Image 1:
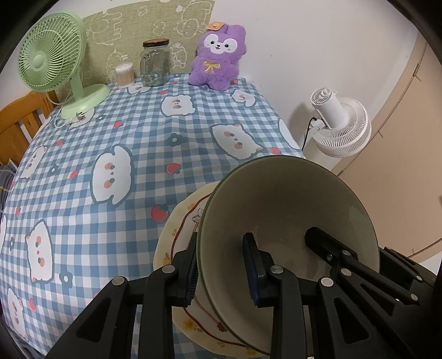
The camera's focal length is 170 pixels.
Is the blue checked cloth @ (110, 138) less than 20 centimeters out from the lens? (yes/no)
No.
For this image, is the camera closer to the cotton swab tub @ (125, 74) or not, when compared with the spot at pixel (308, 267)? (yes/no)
No.
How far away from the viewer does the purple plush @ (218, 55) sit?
33.4 centimeters.
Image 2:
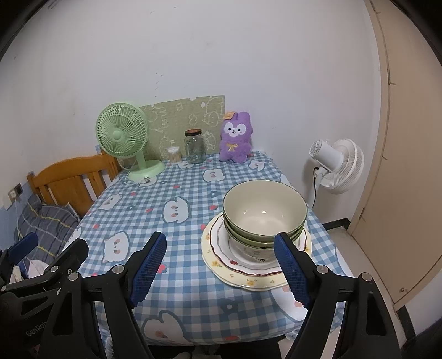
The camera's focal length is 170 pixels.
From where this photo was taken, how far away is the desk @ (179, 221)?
41.5 centimeters.
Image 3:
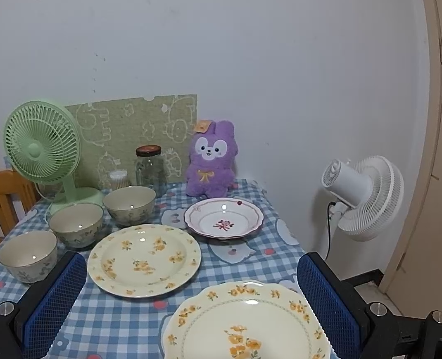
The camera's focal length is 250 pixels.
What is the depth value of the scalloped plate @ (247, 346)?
28.8 centimeters.
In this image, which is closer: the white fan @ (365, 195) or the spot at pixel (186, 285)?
The spot at pixel (186, 285).
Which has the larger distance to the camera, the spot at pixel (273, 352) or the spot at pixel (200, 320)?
The spot at pixel (200, 320).
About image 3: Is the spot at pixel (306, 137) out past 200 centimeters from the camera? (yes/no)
No.
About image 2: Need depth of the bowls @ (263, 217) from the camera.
28.1 centimeters.
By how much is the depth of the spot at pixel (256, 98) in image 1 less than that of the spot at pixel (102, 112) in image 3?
28.5 centimeters.
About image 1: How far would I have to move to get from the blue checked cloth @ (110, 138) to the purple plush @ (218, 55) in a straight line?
33.1 centimeters.
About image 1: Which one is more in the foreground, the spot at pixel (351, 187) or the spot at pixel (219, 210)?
The spot at pixel (219, 210).
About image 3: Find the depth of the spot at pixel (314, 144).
86.1 centimeters.
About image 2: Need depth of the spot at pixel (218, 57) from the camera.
56.8 centimeters.
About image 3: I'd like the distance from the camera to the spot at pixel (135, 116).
71.1 centimeters.
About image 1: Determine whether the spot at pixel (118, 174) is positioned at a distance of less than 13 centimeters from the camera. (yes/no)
No.
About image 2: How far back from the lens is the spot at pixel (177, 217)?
43.0 centimeters.
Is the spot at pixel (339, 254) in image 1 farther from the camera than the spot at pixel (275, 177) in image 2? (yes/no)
No.
